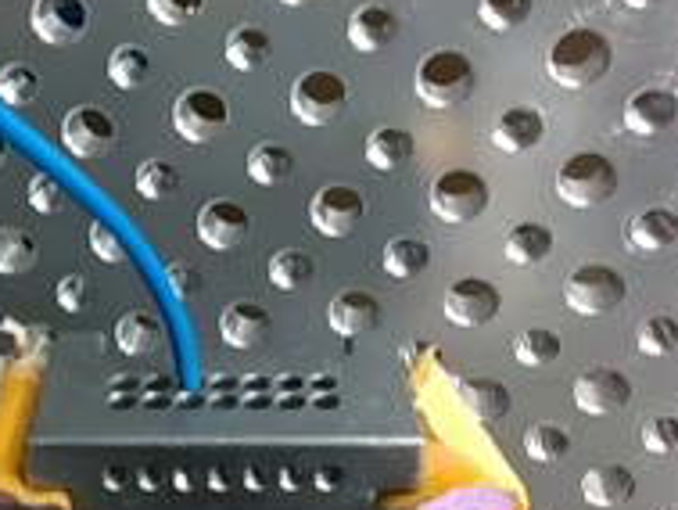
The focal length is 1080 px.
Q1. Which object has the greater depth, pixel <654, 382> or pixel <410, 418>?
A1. Pixel <654, 382>

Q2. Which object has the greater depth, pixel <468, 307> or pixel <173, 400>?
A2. Pixel <468, 307>

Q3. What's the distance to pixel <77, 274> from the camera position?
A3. About 193 mm

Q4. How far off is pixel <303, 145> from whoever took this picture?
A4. About 181 mm

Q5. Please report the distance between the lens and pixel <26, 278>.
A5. About 194 mm

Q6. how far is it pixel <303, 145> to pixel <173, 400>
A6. About 72 mm

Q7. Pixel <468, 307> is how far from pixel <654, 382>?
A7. About 35 mm

